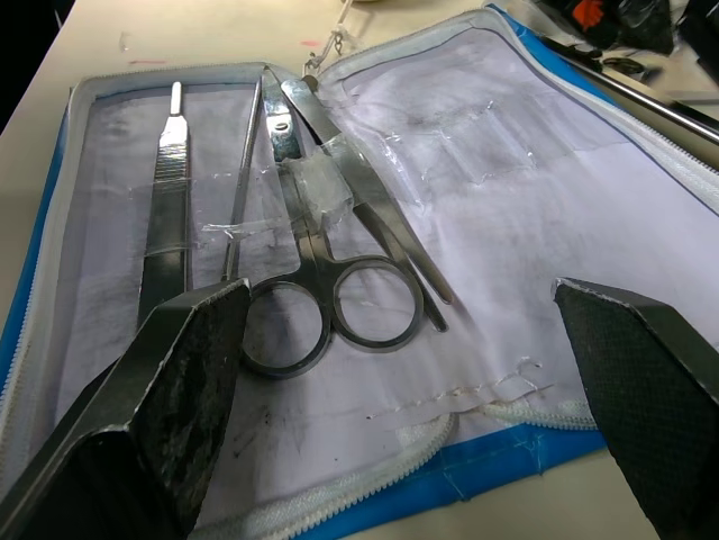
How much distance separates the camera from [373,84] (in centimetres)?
15.3

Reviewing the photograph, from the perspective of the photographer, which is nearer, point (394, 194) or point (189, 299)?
point (189, 299)

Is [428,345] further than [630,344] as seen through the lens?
Yes

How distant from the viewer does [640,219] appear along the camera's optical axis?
0.105m

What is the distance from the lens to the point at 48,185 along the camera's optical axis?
12.2cm

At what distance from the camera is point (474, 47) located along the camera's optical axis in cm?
16.2

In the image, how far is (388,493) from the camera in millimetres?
74

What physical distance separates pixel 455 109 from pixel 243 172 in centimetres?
6.9

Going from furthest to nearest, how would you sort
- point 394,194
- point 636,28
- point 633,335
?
point 636,28
point 394,194
point 633,335

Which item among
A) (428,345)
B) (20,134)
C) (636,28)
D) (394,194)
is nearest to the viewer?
(428,345)

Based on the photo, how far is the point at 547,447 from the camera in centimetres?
7.9

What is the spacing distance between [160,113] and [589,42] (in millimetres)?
187

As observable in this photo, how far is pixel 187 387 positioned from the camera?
0.066 metres

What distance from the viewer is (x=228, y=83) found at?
6.30 inches

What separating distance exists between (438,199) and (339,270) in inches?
1.33

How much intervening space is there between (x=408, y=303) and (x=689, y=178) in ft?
0.259

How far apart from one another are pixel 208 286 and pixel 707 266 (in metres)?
0.111

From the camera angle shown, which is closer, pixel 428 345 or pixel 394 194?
pixel 428 345

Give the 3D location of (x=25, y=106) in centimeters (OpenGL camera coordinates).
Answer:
(-11.6, 5.5, -15.0)

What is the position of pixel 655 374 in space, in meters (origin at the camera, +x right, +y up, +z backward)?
(0.044, -0.016, -0.065)

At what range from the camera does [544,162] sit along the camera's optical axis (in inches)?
4.73

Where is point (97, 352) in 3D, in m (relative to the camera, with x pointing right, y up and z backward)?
(-0.052, -0.017, -0.087)
